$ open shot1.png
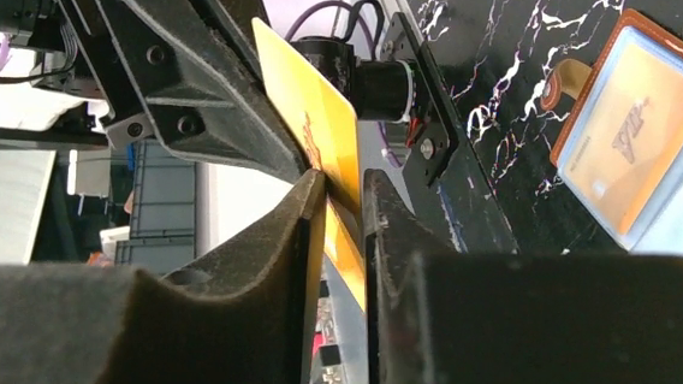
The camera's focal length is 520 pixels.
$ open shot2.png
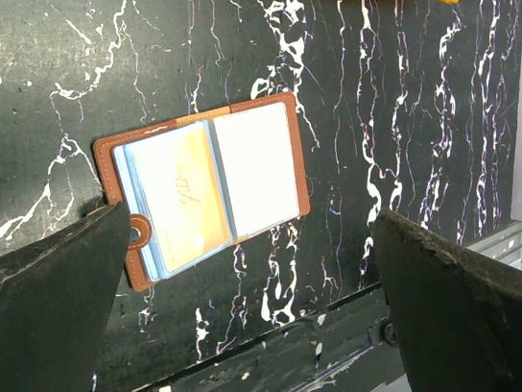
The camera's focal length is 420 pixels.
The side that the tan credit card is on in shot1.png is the right.
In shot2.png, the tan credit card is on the left.
